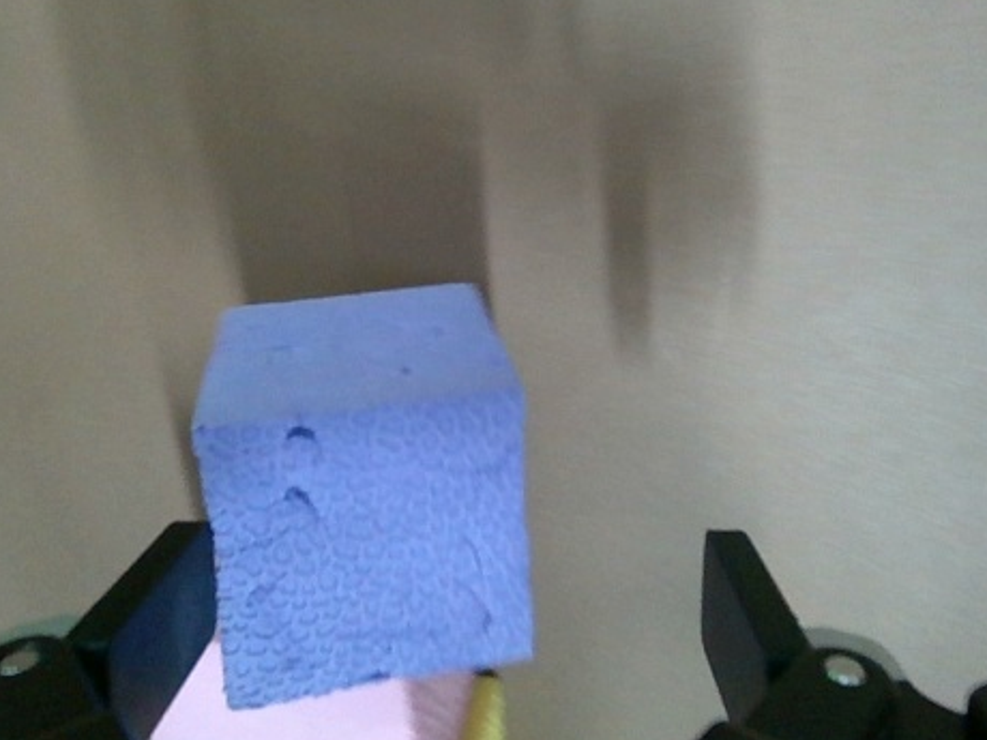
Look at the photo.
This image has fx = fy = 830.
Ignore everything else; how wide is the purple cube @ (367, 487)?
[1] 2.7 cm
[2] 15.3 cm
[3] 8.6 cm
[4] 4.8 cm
4
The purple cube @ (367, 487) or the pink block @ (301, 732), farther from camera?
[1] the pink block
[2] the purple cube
1
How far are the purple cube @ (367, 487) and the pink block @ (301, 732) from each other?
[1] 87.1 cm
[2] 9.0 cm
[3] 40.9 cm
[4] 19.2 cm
2
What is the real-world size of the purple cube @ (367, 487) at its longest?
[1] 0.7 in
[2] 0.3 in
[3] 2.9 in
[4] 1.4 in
3
